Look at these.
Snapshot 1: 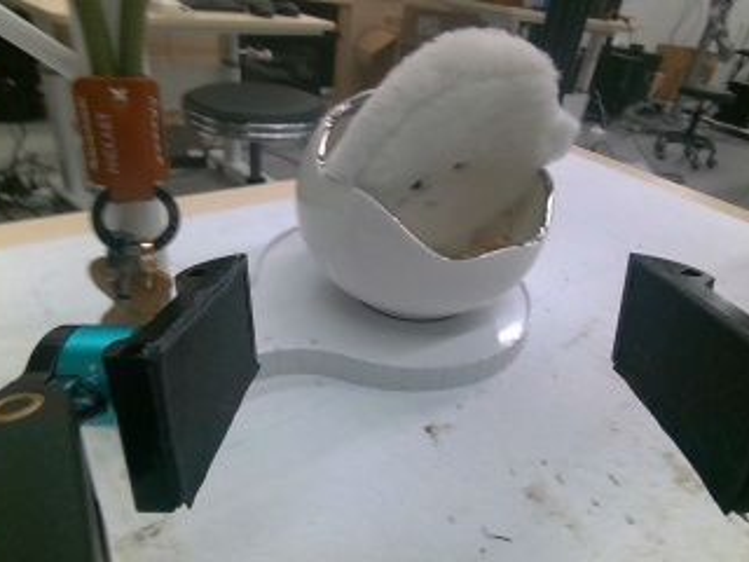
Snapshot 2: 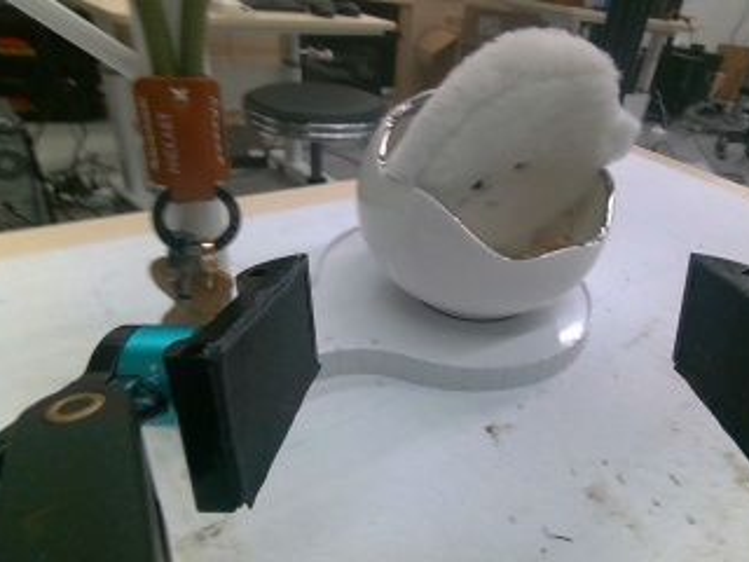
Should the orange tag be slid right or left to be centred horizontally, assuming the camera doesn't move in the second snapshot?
right
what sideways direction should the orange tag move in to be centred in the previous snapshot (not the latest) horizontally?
right
